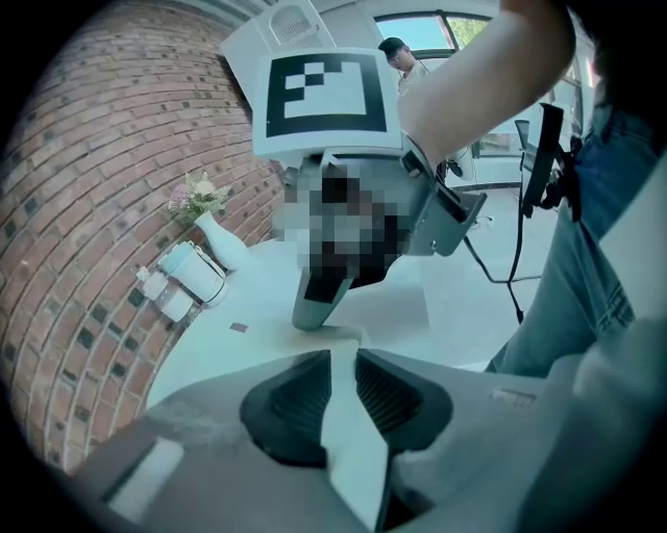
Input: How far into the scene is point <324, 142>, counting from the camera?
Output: Around 64 mm.
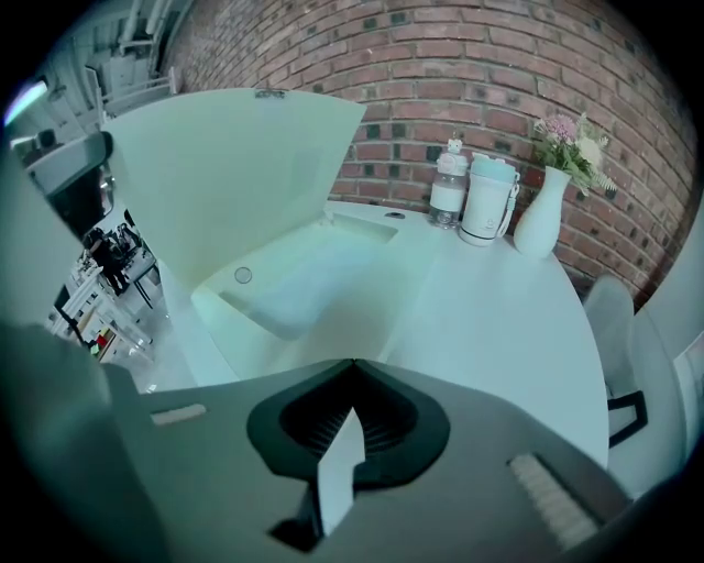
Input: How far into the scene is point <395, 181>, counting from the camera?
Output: Around 457 mm.
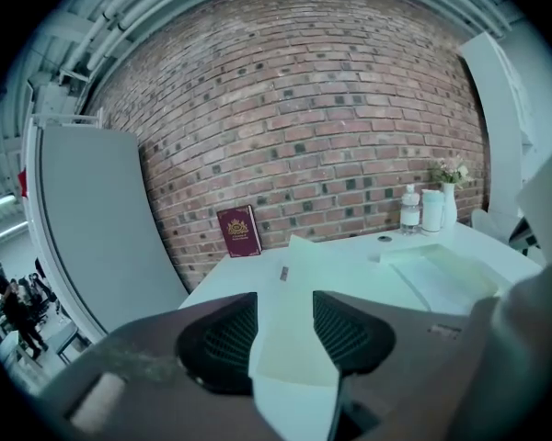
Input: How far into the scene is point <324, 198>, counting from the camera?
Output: Around 539 mm.
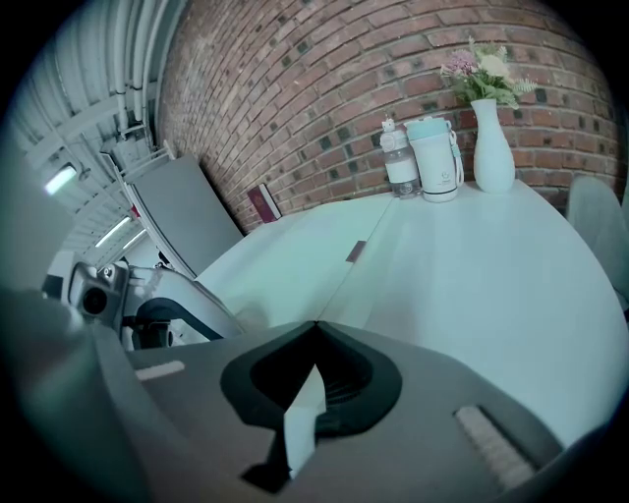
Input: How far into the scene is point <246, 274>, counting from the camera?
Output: Around 389 mm.
